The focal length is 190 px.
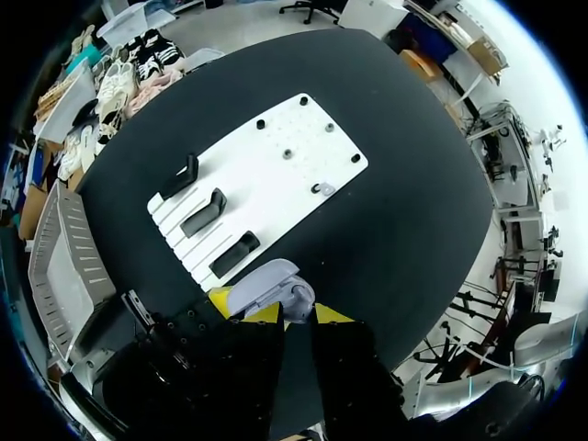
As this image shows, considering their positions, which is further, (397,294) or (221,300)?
(397,294)

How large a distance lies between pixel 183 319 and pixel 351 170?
0.268 m

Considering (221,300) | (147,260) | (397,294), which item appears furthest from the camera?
(397,294)

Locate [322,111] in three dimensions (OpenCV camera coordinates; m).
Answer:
(0.039, -0.186, 0.260)

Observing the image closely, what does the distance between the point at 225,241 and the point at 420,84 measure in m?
0.576

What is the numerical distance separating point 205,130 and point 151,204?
0.442 ft

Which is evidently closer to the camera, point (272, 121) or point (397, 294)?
point (272, 121)

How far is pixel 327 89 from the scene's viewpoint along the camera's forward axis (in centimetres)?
27.2

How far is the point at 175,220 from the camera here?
8.73 inches

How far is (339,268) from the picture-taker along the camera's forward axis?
267 mm

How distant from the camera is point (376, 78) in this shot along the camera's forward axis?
0.293 meters

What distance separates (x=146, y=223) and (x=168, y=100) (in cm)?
21.9

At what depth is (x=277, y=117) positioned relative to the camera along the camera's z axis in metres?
0.248

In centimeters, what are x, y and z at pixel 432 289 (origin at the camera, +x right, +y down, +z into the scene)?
(26.3, 11.6, 30.2)

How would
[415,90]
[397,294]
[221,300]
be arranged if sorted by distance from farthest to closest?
[415,90] > [397,294] > [221,300]

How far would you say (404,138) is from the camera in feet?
0.971

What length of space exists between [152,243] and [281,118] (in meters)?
0.261

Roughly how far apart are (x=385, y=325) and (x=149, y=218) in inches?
16.30

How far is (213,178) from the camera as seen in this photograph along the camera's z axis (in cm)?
23.2

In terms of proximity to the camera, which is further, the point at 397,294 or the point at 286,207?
the point at 397,294

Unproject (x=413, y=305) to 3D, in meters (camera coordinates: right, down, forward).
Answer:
(0.214, 0.138, 0.293)

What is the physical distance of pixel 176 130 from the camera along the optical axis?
0.230 m

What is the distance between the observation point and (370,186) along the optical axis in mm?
279
